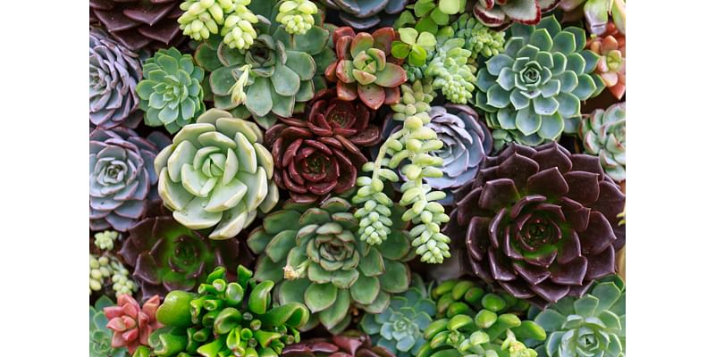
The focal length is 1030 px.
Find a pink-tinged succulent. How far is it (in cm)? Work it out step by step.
Location: (366, 67)
Edge pixels: (343, 27), (388, 104)
Span in the image = √((388 - 343)² + (104 - 27)²) = 89 px
Physical span ≈ 7.5 cm
Depth = focal length · physical span / span in the image = 1030 · 7.5 / 89 = 86.8 cm
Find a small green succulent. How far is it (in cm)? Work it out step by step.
Location: (171, 90)
Edge pixels: (171, 132), (172, 47)
Span in the image = √((172 - 171)² + (132 - 47)²) = 85 px
Physical span ≈ 7.2 cm
Depth = focal length · physical span / span in the image = 1030 · 7.2 / 85 = 87.2 cm
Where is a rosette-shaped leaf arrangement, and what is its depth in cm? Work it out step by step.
Location: (539, 221)
Edge pixels: (453, 212), (623, 232)
Span in the image = √((623 - 453)² + (232 - 212)²) = 171 px
Physical span ≈ 14.2 cm
Depth = focal length · physical span / span in the image = 1030 · 14.2 / 171 = 85.5 cm
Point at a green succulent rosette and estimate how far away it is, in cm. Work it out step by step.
Location: (330, 261)
Edge pixels: (249, 236), (408, 286)
Span in the image = √((408 - 249)² + (286 - 236)²) = 167 px
Physical span ≈ 14.2 cm
Depth = focal length · physical span / span in the image = 1030 · 14.2 / 167 = 87.6 cm
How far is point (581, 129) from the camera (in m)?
0.882
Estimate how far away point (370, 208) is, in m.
0.847
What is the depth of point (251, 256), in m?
0.895
